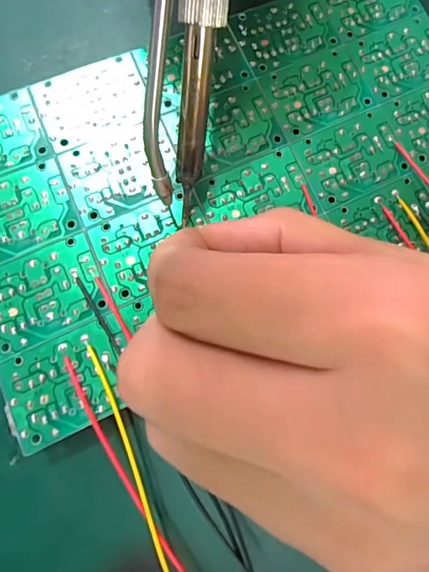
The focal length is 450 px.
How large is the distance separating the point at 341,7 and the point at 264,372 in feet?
0.444

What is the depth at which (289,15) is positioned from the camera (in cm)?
14.2

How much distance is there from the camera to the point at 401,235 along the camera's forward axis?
0.139 meters

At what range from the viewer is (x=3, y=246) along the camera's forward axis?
13.7 cm

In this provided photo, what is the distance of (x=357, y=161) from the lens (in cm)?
14.0

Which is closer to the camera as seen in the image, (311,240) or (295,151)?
(311,240)

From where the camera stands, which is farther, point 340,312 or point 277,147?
point 277,147

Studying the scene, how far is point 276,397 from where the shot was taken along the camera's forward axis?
0.078 m

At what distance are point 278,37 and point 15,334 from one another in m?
0.126

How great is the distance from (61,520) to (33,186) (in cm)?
9.6

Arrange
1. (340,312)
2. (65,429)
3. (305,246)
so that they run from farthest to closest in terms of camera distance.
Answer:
(65,429), (305,246), (340,312)

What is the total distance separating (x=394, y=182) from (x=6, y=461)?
144mm

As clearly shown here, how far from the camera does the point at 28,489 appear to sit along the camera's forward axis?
0.484 ft

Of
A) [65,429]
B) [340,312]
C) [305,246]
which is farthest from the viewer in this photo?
[65,429]

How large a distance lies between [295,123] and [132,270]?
7.1 centimetres

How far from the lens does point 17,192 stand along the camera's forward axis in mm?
137

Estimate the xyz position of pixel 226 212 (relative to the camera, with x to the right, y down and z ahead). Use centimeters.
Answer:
(0.5, -2.4, 13.9)

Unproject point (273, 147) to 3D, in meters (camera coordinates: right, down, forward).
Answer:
(0.020, -0.047, 0.140)

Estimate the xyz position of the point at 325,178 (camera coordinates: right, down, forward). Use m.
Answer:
(0.037, -0.036, 0.140)

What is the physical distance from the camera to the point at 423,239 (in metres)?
0.138

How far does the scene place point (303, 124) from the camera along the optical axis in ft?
0.460

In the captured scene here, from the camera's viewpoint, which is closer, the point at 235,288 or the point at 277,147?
the point at 235,288
